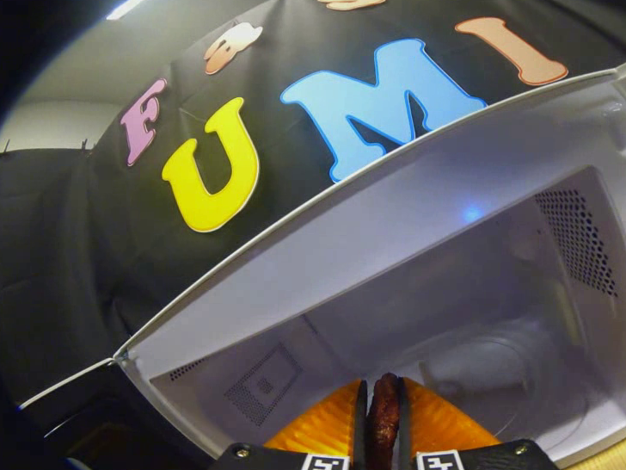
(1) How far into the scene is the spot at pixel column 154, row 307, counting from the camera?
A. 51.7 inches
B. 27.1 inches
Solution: B. 27.1 inches
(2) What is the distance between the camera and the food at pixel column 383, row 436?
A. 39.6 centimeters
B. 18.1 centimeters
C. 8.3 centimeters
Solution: C. 8.3 centimeters
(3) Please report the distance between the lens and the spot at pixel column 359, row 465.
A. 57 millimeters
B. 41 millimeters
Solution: A. 57 millimeters
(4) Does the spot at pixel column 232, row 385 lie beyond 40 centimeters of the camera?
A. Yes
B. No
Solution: B. No
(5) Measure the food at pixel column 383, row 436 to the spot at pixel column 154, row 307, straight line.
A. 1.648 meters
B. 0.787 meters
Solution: B. 0.787 meters
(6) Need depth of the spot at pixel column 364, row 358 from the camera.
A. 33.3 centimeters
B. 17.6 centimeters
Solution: A. 33.3 centimeters
